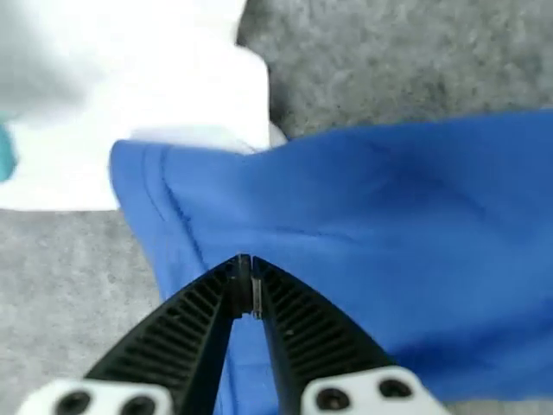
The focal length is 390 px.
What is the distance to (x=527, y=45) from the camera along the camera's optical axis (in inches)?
4.50

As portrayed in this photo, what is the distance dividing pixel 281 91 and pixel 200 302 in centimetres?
6.7

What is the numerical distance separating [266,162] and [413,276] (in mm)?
75

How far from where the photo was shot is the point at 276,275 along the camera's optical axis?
0.378 feet

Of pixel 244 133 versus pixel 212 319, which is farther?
pixel 244 133

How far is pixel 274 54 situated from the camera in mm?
115

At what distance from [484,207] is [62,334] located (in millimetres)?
182

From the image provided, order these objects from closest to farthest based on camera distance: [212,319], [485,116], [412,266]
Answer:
[212,319]
[485,116]
[412,266]

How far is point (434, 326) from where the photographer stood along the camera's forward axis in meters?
0.166

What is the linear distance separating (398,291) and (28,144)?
0.144 metres

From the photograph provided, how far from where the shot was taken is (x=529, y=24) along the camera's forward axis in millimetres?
111

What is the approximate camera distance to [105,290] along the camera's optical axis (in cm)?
16.4

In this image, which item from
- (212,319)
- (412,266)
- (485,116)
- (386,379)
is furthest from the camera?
(412,266)

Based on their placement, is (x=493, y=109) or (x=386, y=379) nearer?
(x=386, y=379)

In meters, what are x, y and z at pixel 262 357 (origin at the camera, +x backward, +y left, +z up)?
(-0.188, 0.002, -0.074)

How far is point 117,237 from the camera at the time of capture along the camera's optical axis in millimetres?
150

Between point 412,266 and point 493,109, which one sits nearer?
point 493,109

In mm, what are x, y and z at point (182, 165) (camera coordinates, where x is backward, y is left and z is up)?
(-128, 27, 12)

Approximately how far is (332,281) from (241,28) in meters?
0.099

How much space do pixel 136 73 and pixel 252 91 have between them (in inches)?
1.34

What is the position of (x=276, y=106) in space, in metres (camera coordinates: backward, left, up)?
(-0.124, -0.004, 0.030)

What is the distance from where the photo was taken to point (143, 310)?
171mm

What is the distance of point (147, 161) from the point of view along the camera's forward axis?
128 mm
